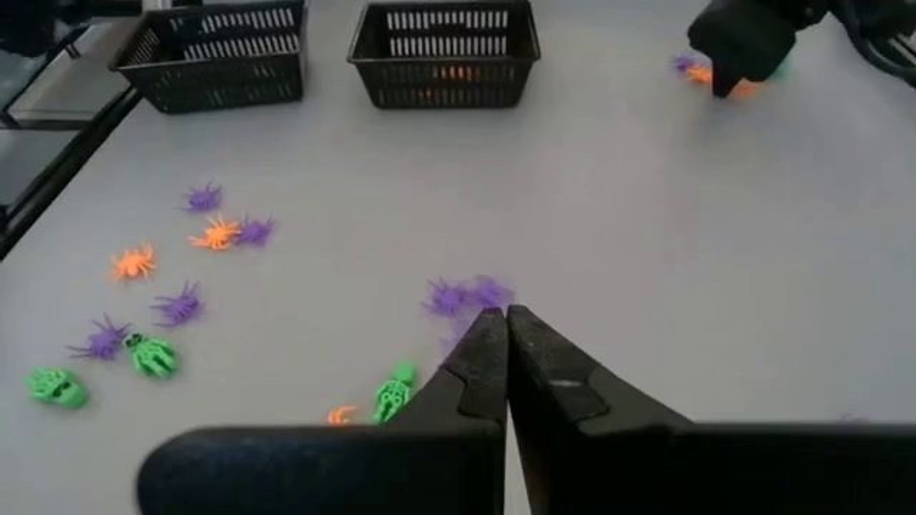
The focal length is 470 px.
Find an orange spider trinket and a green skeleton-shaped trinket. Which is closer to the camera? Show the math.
Orange spider trinket: pixel (135, 265), depth ≈ 31.1 cm
Green skeleton-shaped trinket: pixel (55, 386), depth ≈ 25.0 cm
Depths: 25.0 < 31.1
Answer: green skeleton-shaped trinket
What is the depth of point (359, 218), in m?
0.335
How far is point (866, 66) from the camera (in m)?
0.449
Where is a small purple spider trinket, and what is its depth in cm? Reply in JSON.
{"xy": [205, 199], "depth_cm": 35.2}
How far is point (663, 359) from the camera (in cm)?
26.0
